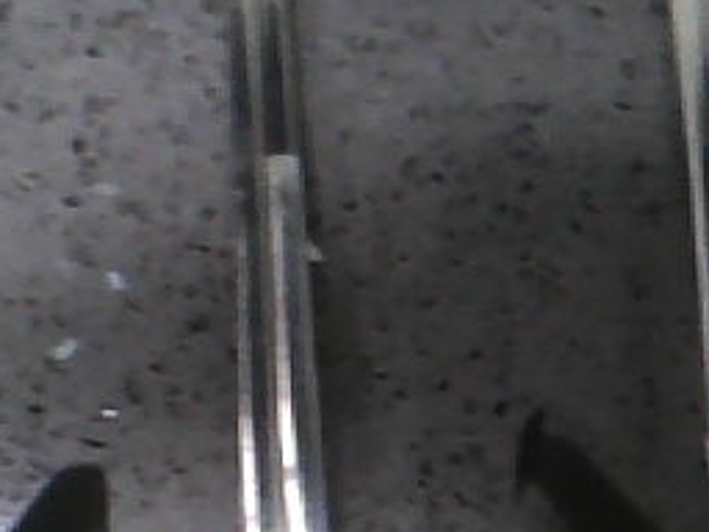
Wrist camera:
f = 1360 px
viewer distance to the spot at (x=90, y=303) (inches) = 8
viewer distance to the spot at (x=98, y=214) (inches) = 8
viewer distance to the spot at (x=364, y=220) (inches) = 8
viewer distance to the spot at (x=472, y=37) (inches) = 8
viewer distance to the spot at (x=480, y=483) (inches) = 8
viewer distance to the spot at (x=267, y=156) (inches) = 8
